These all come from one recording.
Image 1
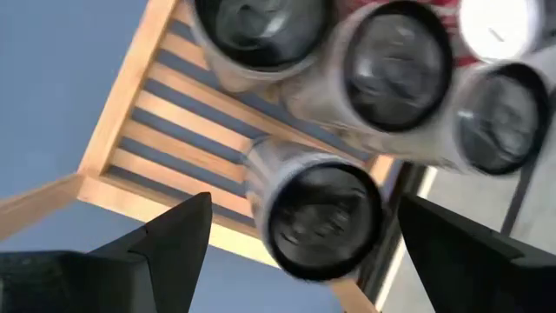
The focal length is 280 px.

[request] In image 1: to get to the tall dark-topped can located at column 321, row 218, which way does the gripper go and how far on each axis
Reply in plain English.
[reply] For the jaws to reach the tall dark-topped can located at column 321, row 218, they need to travel 6 millimetres to the right, 9 millimetres down and 6 millimetres forward.
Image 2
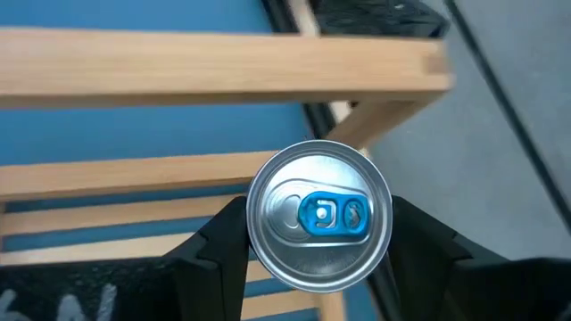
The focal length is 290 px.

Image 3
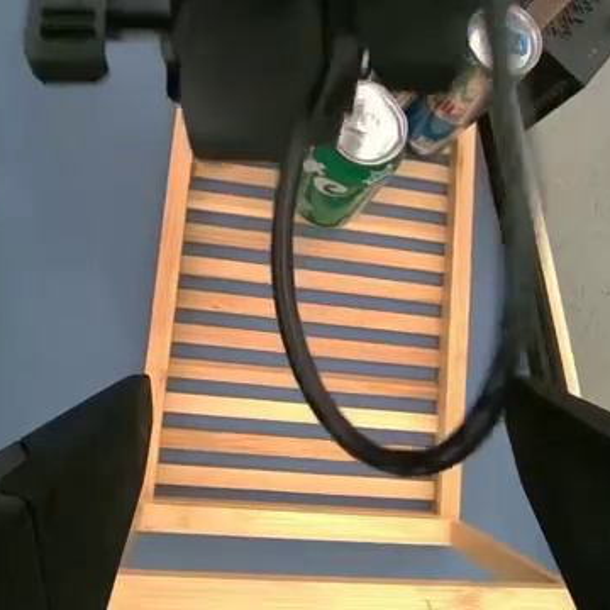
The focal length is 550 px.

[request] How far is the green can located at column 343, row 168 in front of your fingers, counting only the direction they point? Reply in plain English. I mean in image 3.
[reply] Projected onto the approach axis, the distance from the fingertips to the green can located at column 343, row 168 comes to 269 millimetres.
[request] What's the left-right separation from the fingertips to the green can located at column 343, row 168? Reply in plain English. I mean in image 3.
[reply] To line the gripper up with the green can located at column 343, row 168, it needs to move 26 millimetres to the right.
